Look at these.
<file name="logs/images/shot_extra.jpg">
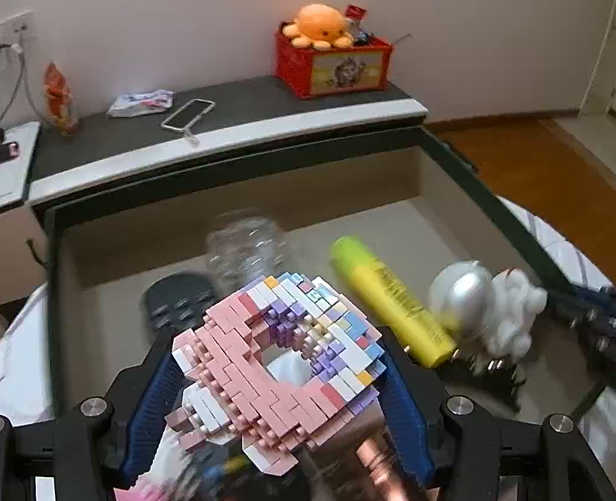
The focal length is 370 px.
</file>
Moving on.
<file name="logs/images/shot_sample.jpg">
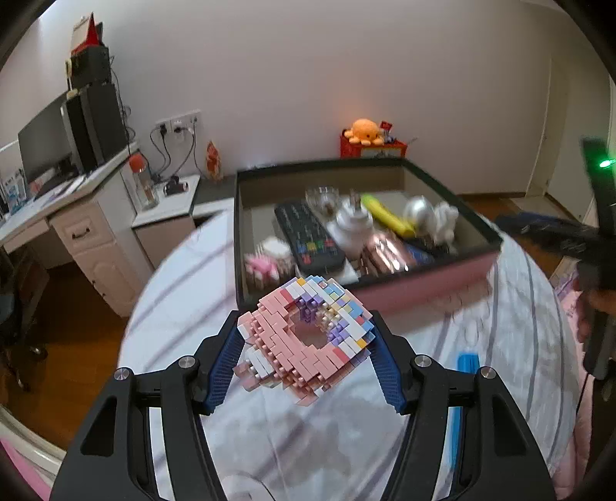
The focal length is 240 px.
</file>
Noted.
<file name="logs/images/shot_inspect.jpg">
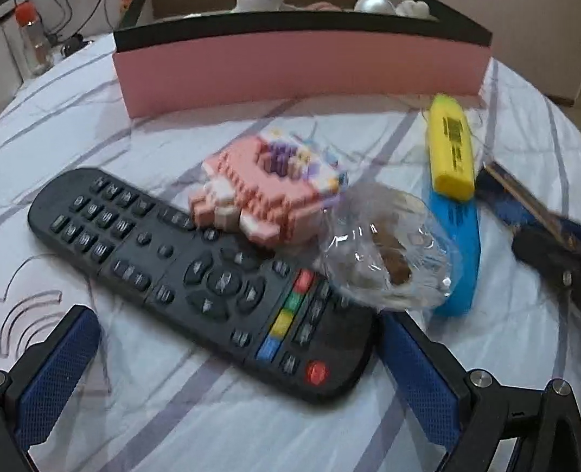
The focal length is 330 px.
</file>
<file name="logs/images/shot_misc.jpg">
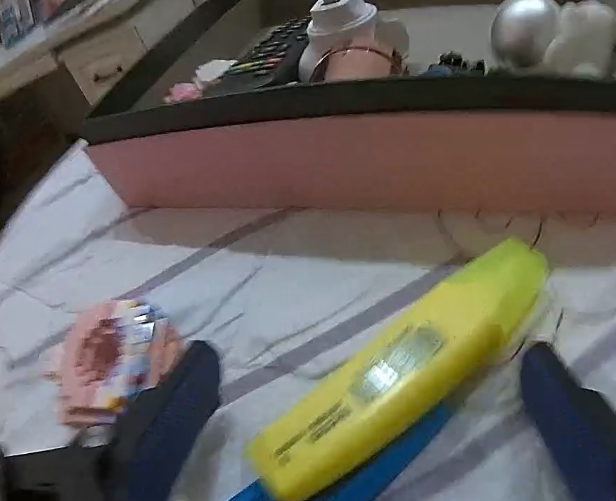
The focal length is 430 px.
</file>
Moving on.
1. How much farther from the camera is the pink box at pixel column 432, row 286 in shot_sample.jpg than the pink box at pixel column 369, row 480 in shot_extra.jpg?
6 cm
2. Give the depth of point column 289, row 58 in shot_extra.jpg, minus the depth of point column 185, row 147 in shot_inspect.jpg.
86 cm
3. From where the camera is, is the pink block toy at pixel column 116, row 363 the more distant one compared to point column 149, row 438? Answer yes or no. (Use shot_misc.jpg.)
yes
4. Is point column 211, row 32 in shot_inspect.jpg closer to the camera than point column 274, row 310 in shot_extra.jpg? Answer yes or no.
no
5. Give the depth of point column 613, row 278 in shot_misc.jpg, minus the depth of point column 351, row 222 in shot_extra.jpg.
-16 cm
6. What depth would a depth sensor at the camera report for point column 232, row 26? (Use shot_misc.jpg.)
31 cm
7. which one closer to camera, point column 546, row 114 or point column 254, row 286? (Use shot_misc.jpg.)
point column 546, row 114
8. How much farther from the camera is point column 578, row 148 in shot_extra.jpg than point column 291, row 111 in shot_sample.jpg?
91 cm
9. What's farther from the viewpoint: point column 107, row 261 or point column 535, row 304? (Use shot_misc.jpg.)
point column 107, row 261
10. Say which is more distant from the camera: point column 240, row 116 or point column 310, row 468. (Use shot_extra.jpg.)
point column 240, row 116
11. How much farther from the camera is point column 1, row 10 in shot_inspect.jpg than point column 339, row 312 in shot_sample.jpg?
45 cm
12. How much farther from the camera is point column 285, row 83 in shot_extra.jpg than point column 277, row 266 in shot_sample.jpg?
88 cm
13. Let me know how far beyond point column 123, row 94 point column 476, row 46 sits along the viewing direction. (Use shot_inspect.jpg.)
3 cm
